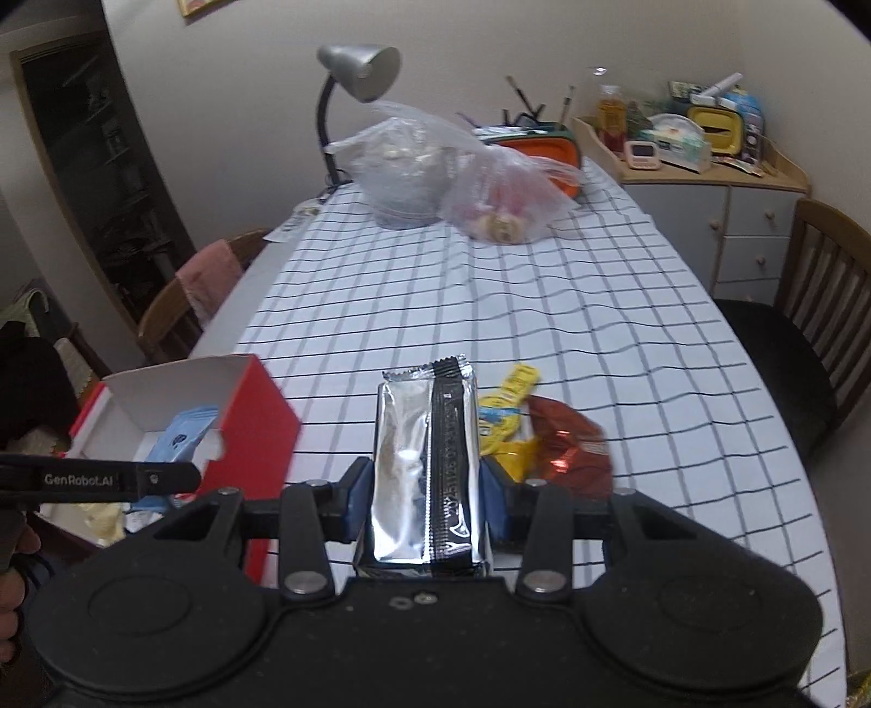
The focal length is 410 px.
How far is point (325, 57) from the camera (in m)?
0.647
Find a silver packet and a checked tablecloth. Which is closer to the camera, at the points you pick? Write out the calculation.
Silver packet: at (428, 462), depth: about 13.0 cm
Checked tablecloth: at (490, 305), depth: about 50.8 cm
Comparison: 13.0 < 50.8
Closer: silver packet
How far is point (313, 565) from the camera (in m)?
0.061
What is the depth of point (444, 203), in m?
0.674
